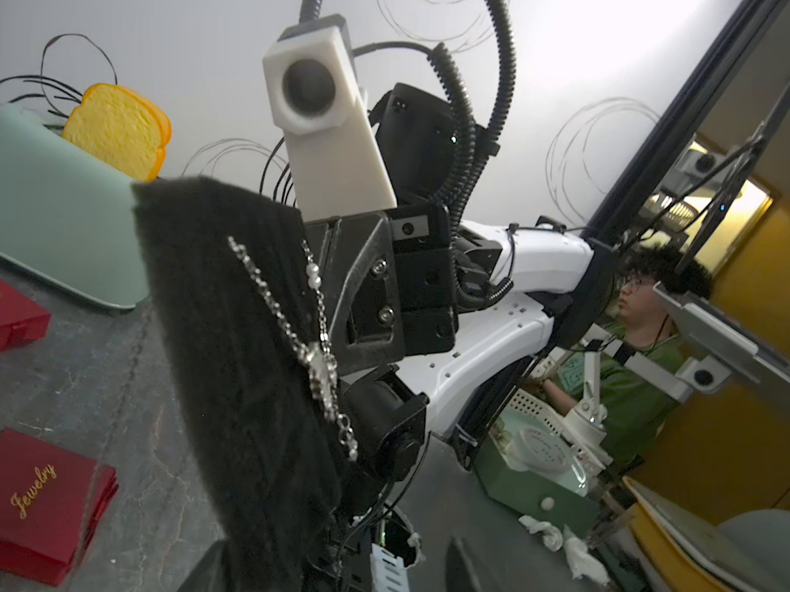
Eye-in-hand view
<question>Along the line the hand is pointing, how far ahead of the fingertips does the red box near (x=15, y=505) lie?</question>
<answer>Around 12.9 cm.</answer>
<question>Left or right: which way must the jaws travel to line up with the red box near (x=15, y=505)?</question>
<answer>Left.</answer>
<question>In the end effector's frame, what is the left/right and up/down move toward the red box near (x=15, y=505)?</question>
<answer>20.9 cm left, then 14.8 cm down.</answer>
